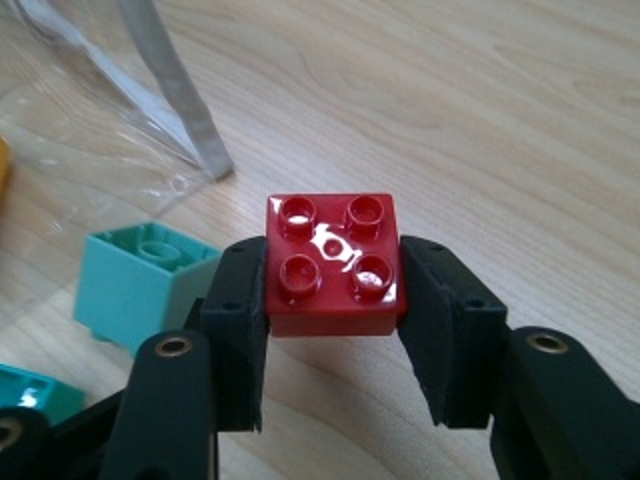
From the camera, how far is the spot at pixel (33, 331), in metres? Looking through the camera, the spot at pixel (33, 331) is about 0.140 metres away.
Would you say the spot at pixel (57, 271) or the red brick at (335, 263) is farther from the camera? Of the pair the spot at pixel (57, 271) and the red brick at (335, 263), the one farther out is the spot at pixel (57, 271).
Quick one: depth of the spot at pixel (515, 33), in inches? The spot at pixel (515, 33) appears at a camera distance of 8.5 inches.
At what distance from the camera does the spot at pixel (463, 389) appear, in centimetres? The distance from the camera to the spot at pixel (463, 389) is 7.4 centimetres.
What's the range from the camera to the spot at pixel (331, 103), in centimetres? From where the picture was taken, the spot at pixel (331, 103) is about 19.2 centimetres away.
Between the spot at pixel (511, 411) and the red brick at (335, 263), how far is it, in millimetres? The straight-line distance between the red brick at (335, 263) and the spot at pixel (511, 411) is 44 millimetres.
